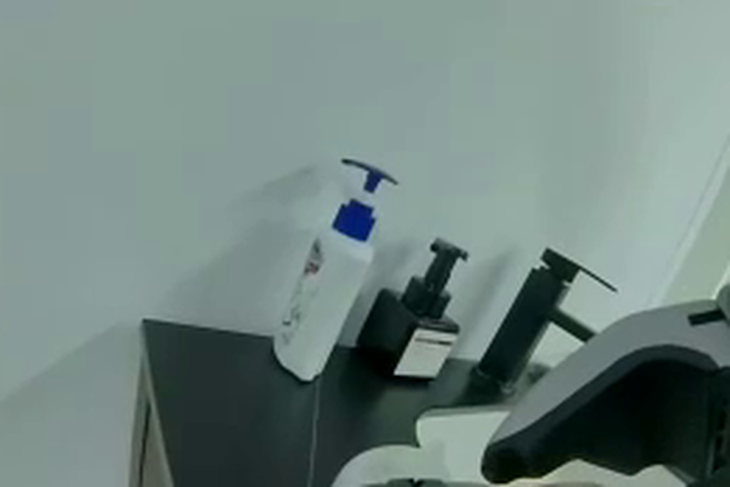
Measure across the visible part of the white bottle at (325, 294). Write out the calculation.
Actual span ≈ 17.0 cm
Opposite edges: (294, 373), (375, 168)
Span in the image = √((375 − 294)² + (373 − 168)²) = 220 px
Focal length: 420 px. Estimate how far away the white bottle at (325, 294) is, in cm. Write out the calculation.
Distance from the camera = focal length × actual span / span in the image = 420 × 17.0 / 220 = 32.5 cm
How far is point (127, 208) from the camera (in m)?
0.26
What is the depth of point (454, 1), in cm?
32.9
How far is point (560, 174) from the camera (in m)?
0.51
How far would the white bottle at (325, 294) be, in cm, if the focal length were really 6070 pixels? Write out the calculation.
Distance from the camera = focal length × actual span / span in the image = 6070 × 17.0 / 220 = 469.0 cm
